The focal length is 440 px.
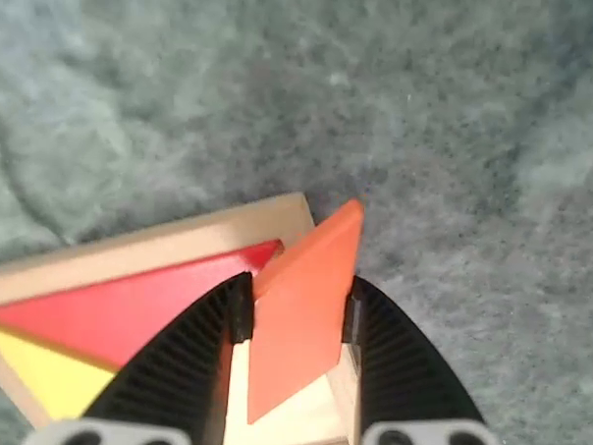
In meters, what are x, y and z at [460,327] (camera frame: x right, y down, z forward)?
(0.057, 0.036, 0.155)

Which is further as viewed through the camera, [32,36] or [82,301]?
[82,301]

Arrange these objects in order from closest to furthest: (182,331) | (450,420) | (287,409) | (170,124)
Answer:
(450,420)
(182,331)
(170,124)
(287,409)

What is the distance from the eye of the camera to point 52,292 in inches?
5.49

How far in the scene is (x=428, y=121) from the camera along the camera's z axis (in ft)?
0.40

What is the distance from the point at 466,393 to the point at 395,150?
0.07 m

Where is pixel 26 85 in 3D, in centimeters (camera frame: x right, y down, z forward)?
(-7.1, -3.6, 11.8)

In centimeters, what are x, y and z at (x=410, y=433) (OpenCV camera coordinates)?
(1.9, 3.5, 7.4)

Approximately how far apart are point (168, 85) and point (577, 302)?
14.5 centimetres

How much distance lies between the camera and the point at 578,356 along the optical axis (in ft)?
0.52

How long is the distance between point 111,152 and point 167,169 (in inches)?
0.63

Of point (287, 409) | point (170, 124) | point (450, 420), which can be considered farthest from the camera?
point (287, 409)

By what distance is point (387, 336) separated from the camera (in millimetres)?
102

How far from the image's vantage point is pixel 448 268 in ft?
0.47

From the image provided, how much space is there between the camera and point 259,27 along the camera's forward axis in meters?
0.11

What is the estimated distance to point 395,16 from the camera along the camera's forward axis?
0.355 feet

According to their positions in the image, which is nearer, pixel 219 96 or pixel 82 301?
pixel 219 96

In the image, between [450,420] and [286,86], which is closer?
[450,420]

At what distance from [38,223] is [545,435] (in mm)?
203

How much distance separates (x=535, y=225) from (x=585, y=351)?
59 mm

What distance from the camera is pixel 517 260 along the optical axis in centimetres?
14.1

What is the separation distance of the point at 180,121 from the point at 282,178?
3.2 centimetres

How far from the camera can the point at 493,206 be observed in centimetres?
13.2
